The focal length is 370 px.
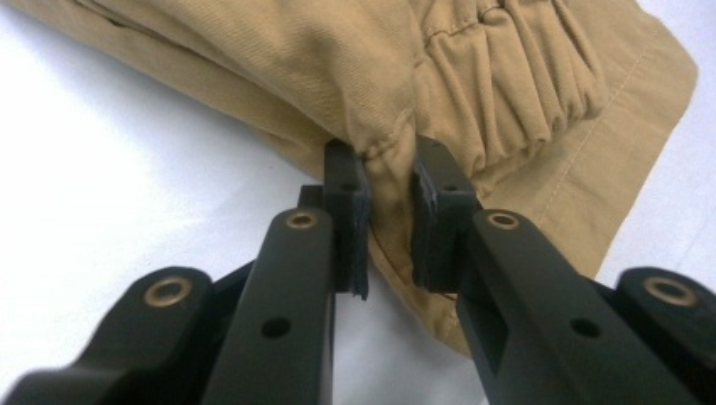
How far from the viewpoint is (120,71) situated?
4.56 inches

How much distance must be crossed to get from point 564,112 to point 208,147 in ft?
0.332

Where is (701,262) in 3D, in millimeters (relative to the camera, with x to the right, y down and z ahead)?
(109, 19, 114)

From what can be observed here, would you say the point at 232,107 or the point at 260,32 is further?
the point at 232,107

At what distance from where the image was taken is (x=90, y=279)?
3.81 inches

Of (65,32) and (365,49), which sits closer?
(365,49)

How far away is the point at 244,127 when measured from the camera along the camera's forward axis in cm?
11.4

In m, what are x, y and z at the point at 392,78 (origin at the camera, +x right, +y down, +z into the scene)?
(0.007, -0.024, 0.071)

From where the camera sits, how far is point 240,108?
0.092 meters

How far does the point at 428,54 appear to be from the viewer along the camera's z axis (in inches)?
3.36

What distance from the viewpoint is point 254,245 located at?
0.103 meters

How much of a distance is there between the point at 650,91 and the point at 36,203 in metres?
0.194

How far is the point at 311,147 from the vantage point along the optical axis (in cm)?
9.3

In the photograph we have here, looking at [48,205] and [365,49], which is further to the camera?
[48,205]

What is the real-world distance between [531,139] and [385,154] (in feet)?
0.134

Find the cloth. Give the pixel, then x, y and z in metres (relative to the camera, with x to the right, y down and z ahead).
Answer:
(389,161), at (0.007, -0.008, 0.074)

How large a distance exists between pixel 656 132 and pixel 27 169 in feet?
0.634

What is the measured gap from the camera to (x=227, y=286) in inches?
2.41
